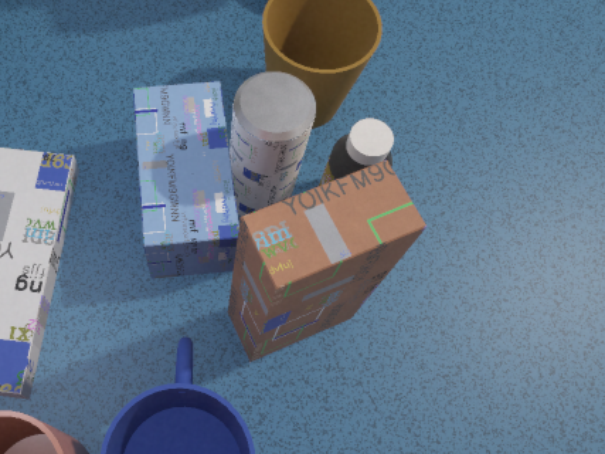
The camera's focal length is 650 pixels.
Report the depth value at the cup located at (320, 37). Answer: 553 mm
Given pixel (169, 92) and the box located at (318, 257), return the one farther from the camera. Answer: Pixel (169, 92)
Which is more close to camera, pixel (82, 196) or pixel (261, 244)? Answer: Pixel (261, 244)
